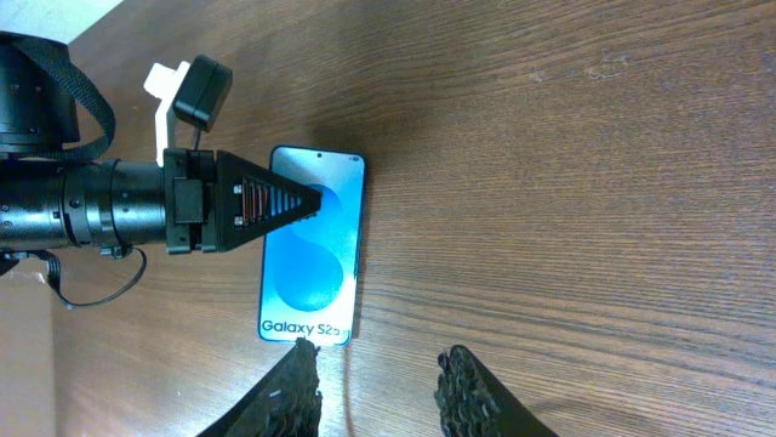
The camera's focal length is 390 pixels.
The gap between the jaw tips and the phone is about 233 mm.
